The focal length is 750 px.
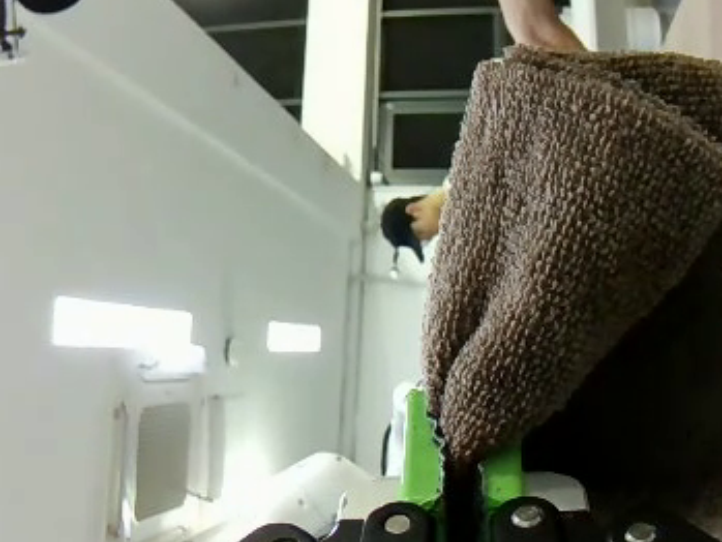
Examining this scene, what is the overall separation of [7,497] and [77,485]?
1.258 feet

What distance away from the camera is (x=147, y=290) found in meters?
3.038

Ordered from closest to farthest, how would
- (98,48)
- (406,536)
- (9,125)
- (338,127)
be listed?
1. (406,536)
2. (9,125)
3. (98,48)
4. (338,127)

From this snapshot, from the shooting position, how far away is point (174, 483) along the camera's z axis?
3.245 metres

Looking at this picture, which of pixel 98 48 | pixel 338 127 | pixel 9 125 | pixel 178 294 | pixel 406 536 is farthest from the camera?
pixel 338 127

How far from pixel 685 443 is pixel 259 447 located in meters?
4.121

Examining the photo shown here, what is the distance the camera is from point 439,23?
19.384 ft

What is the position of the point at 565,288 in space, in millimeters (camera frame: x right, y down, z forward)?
(29, 3, 106)

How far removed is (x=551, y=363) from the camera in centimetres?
10.8

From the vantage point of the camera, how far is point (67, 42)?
244.2 cm

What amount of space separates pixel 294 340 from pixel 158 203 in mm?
1675

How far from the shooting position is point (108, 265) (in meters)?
2.769

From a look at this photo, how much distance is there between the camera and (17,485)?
2272 millimetres

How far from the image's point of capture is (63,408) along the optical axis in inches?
98.49

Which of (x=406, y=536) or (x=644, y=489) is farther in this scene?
(x=644, y=489)

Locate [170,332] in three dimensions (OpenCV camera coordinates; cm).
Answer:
(-82.2, 27.2, 320.8)

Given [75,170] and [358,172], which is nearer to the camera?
[75,170]

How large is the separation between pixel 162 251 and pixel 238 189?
788 mm

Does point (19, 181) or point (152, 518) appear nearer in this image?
point (19, 181)

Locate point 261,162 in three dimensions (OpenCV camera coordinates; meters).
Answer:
(-0.535, -0.585, 4.031)

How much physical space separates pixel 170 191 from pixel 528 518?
10.516 feet

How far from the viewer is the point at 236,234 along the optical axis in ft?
12.424

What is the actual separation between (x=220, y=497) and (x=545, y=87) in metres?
3.790
